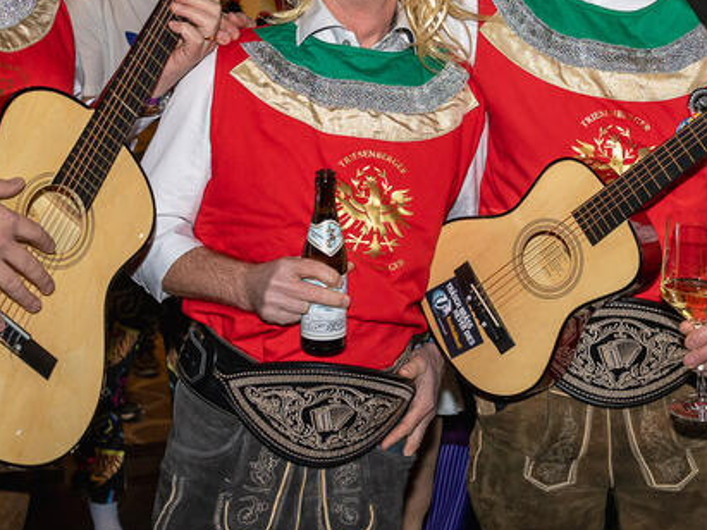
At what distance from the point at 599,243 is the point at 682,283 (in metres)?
0.20

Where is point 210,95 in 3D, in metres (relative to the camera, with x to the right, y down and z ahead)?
(-0.27, -0.33, 2.41)

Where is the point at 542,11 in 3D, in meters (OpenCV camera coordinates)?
(0.40, -0.53, 2.54)

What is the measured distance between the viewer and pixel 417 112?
2402mm

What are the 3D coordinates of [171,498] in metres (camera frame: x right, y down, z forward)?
(-0.33, 0.42, 2.39)

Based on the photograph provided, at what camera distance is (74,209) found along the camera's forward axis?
229cm

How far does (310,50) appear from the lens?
2421 mm

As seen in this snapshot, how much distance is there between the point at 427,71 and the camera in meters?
2.46

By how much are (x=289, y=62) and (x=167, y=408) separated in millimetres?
4153

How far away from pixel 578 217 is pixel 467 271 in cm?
24

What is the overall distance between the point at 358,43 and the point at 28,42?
625 millimetres

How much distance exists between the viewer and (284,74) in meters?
2.39

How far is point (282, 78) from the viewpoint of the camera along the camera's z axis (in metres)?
2.39

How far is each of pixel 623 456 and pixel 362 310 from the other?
0.60 meters

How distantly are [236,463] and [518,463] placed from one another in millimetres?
574

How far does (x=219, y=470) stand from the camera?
2.36 m

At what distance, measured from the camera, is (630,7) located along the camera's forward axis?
257 cm

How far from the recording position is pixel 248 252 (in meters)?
2.39
